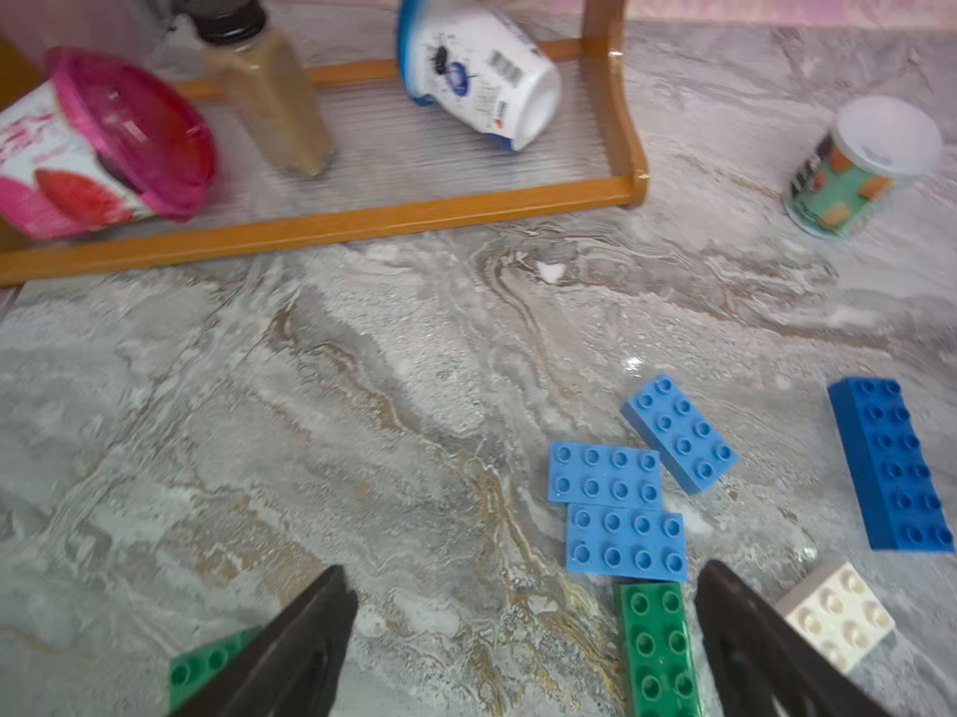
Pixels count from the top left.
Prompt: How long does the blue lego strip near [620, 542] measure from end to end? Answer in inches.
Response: Probably 2.5in.

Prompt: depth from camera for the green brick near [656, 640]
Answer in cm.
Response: It's 19.8cm away.

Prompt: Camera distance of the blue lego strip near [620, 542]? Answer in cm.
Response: Around 21.5cm.

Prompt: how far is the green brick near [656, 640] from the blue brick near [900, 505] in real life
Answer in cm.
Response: That's roughly 15.6cm.

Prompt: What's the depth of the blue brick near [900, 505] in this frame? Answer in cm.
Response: It's 22.4cm away.

